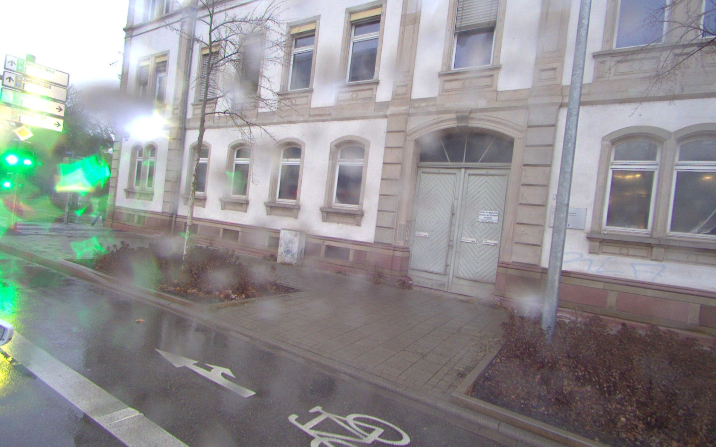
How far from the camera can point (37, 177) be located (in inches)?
2315

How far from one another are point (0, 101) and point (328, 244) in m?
12.6

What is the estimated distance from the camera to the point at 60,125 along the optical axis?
45.9 ft

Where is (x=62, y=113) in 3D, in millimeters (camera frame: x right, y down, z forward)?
(-11306, -4393, 14005)

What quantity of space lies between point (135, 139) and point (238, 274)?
42.9 ft

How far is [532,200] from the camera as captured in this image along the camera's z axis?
8.18 metres

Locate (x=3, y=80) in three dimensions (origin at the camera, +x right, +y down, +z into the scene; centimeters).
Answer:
(-1235, -511, 1276)

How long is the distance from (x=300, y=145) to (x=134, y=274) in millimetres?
6326

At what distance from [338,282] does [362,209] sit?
2353 mm

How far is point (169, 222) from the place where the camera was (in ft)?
49.7

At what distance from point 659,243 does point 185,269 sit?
30.7 feet

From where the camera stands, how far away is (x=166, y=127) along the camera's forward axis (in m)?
15.6

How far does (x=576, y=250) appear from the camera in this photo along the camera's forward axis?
7.67 meters

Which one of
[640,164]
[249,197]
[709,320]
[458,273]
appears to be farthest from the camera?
[249,197]

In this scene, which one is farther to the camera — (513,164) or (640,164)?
(513,164)

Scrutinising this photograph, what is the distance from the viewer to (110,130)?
1499cm

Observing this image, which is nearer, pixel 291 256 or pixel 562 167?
pixel 562 167

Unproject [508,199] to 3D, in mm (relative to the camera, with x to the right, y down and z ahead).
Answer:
(3613, -802, 8906)

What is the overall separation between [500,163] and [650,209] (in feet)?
10.3

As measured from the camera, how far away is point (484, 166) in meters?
9.24

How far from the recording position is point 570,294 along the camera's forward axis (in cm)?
772

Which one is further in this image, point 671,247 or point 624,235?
point 624,235

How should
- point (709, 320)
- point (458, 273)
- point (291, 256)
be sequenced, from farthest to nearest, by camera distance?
point (291, 256), point (458, 273), point (709, 320)
